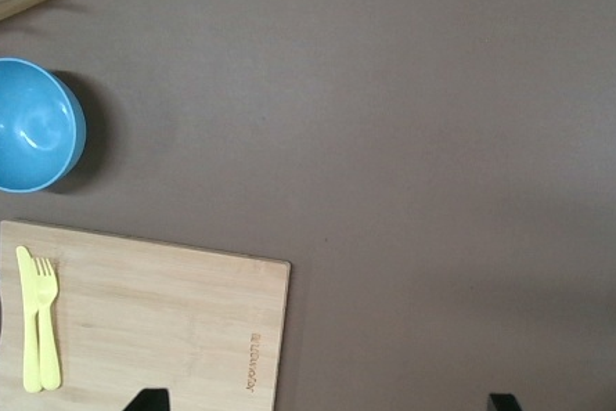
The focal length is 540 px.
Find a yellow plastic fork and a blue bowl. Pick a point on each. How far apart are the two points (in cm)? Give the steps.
Yellow plastic fork: pixel (46, 280), depth ≈ 59.9 cm
Blue bowl: pixel (15, 116), depth ≈ 57.5 cm
Offset across the image ≈ 18.0 cm
Depth offset = 59.9 - 57.5 = 2.4 cm
Distance = sqrt(offset across the image^2 + depth offset^2) = sqrt(18.0^2 + 2.4^2) = 18.2 cm
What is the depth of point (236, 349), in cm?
60.1
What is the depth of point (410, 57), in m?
0.556
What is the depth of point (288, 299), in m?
0.602
